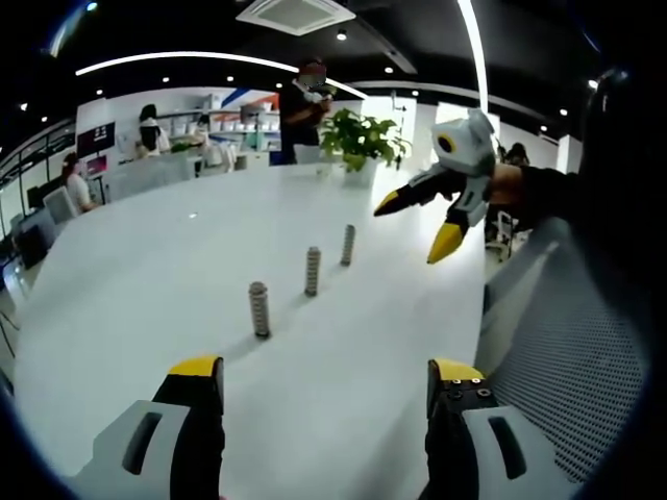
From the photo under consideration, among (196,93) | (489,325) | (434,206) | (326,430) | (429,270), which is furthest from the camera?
(196,93)

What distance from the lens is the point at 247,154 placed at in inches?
106.49

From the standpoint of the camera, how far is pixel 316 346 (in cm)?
19.1

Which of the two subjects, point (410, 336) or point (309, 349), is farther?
point (410, 336)

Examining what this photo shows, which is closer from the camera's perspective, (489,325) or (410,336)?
(410,336)

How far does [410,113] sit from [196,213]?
206.21 inches

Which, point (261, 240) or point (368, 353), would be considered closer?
point (368, 353)

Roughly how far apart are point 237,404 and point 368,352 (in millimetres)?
124

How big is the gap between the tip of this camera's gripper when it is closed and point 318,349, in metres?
0.079

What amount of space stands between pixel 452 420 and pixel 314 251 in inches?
7.61

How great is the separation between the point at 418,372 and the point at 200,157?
9.597 feet

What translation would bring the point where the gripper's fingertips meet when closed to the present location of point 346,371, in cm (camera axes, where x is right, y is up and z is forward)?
(0.8, -3.9, 5.4)

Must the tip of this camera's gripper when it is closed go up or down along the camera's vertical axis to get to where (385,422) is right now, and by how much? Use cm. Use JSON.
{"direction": "down", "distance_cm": 6.6}

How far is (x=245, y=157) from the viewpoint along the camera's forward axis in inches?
105.12

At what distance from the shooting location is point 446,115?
357.5 centimetres

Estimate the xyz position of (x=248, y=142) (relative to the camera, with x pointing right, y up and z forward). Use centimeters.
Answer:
(-160.7, 220.4, 359.7)

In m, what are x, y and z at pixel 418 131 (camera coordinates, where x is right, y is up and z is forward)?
(1.920, 2.803, 4.084)

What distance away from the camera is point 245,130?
11.407 ft

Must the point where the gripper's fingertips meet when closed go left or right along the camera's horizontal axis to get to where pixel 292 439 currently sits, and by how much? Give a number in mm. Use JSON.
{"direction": "left", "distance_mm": 31}

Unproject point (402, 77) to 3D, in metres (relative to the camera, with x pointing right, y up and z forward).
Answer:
(1.530, 3.910, 3.428)

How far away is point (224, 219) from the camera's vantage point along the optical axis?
0.442 m

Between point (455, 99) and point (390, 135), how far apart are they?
447.1cm

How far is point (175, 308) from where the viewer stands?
0.199 metres

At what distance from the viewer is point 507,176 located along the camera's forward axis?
0.213 meters

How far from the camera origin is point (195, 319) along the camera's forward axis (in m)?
0.194

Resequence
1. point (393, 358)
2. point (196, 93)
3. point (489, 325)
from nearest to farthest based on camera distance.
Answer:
point (393, 358), point (489, 325), point (196, 93)

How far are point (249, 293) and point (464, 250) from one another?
441 millimetres
